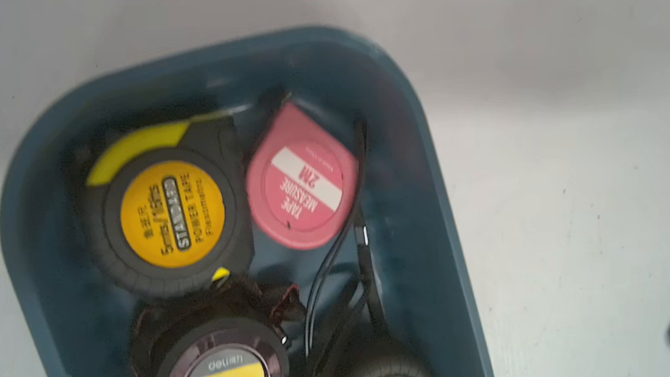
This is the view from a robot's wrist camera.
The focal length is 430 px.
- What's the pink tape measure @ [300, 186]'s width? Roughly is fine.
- 56 millimetres.
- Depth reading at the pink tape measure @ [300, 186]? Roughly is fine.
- 218 millimetres.
